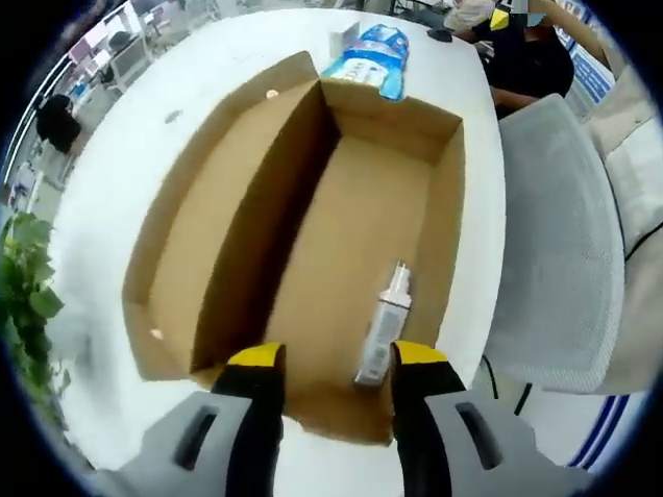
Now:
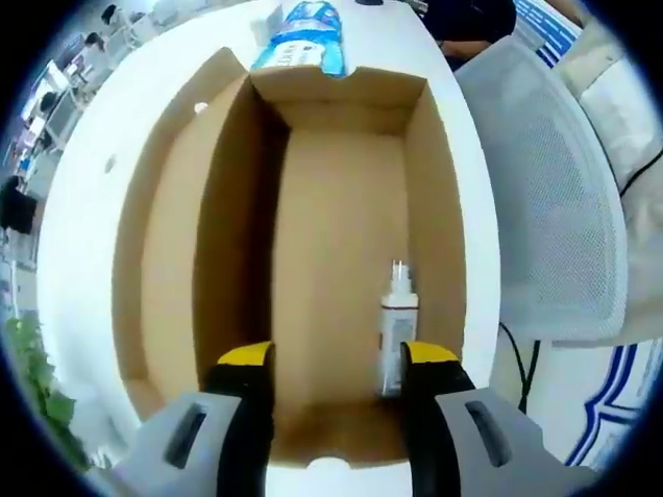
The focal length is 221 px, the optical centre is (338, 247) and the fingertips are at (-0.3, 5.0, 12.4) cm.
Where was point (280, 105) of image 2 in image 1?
[338, 113]
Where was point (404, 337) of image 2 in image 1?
[391, 331]
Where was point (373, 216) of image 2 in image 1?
[391, 223]
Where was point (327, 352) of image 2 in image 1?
[319, 327]
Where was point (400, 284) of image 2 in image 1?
[399, 284]
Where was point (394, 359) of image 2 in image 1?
[375, 349]
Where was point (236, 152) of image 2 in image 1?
[292, 143]
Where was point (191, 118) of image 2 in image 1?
[261, 100]
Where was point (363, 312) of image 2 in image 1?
[360, 301]
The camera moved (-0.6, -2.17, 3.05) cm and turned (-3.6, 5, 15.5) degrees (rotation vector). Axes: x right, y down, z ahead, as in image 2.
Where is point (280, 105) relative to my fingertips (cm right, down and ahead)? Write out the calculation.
Same point in image 1: (338, 113)
Lens distortion: too large to triangulate
Estimated depth ≈ 17.3 cm
Right of the camera ≈ -5.5 cm
Down from the camera ≈ -13.4 cm
Offset = (right, down, depth) - fingertips = (-5.5, -13.4, 17.3) - (-0.3, 5.0, 12.4) = (-5.2, -18.4, 4.9) cm
Between the fingers? no
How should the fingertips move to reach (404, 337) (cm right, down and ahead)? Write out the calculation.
Same point in image 1: (391, 331)
Lens distortion: too large to triangulate
Estimated depth ≈ 15.9 cm
Right of the camera ≈ 5.2 cm
Down from the camera ≈ 7.1 cm
Offset = (right, down, depth) - fingertips = (5.2, 7.1, 15.9) - (-0.3, 5.0, 12.4) = (5.5, 2.1, 3.5) cm
Between the fingers? no
